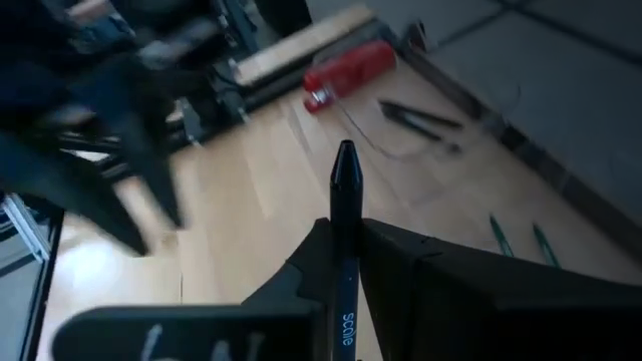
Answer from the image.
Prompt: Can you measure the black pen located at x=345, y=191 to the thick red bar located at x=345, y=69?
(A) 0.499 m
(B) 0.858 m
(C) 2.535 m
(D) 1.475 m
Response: (A)

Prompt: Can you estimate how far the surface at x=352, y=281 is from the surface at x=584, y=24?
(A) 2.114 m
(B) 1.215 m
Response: (A)

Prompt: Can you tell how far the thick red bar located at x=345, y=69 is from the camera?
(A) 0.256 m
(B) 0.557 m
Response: (B)

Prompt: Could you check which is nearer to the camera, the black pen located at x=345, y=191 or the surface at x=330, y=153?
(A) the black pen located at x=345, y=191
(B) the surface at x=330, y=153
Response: (A)

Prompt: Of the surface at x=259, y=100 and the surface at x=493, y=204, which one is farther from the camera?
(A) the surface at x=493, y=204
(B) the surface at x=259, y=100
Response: (B)

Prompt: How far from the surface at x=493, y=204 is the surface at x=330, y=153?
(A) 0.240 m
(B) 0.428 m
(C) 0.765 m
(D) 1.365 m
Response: (A)

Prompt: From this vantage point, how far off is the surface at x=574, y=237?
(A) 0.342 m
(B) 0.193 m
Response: (A)

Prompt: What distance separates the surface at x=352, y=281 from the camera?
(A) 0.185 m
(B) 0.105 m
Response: (B)

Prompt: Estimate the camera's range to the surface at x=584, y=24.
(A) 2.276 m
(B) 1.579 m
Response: (B)

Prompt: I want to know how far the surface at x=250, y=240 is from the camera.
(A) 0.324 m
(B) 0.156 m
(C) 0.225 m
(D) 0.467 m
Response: (D)

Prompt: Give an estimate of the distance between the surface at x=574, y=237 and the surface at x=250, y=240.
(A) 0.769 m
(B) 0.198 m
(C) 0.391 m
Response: (C)

